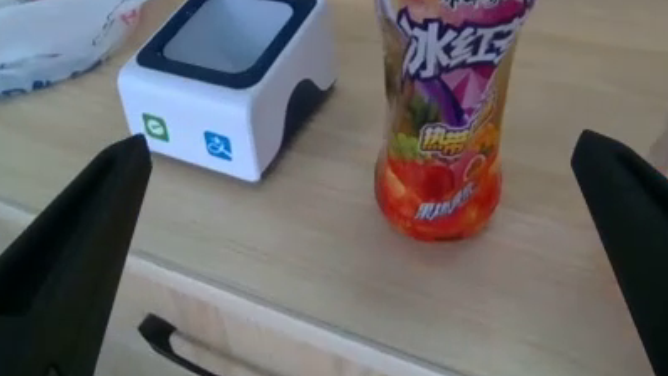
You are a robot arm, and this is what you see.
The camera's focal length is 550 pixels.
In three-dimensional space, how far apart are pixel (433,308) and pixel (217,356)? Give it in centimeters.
15 cm
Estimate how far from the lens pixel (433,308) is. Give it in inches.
10 in
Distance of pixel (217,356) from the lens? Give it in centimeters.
34 cm
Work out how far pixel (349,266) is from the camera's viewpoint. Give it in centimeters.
28 cm
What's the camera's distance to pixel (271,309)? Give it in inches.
11 in
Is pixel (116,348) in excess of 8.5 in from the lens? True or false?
true
